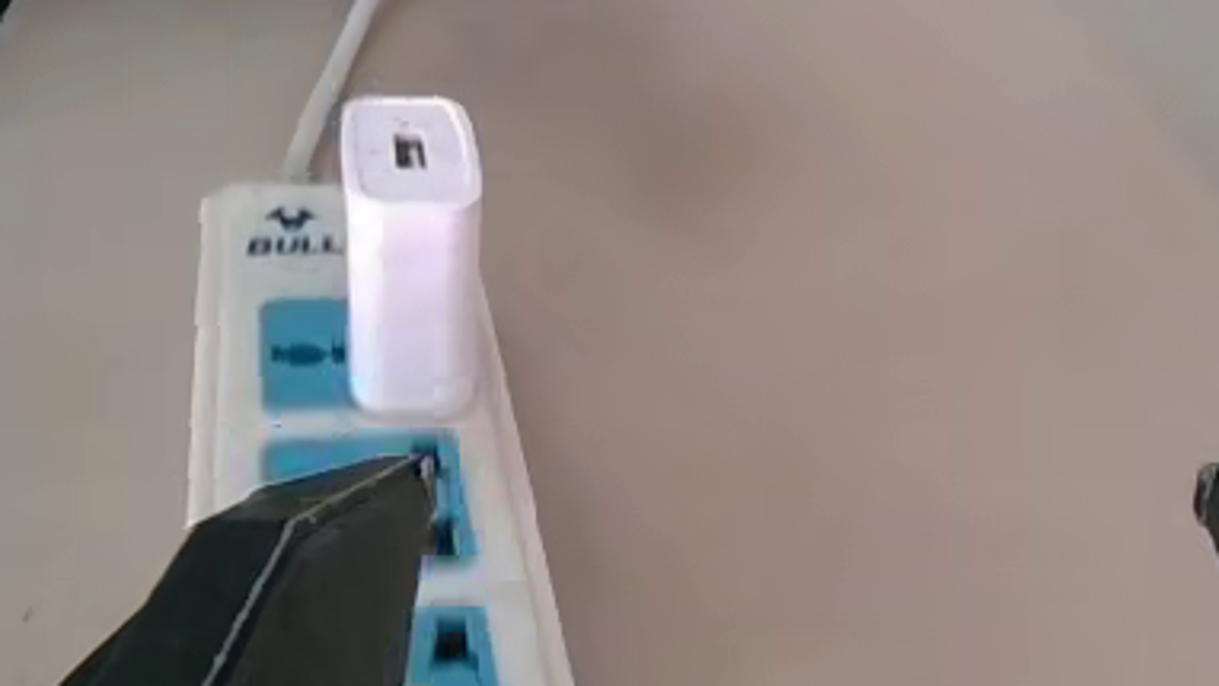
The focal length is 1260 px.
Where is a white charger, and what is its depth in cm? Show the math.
Pixel: (410, 151)
Endpoints: (411, 100), (411, 413)
Apparent size = 413 − 100 = 313 px
True size ≈ 5.8 cm
Distance from the camera = focal length × true size / apparent size = 1260 × 5.8 / 313 = 23.3 cm
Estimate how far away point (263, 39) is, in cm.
40.6
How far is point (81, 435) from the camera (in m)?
0.26
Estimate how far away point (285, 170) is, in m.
0.34
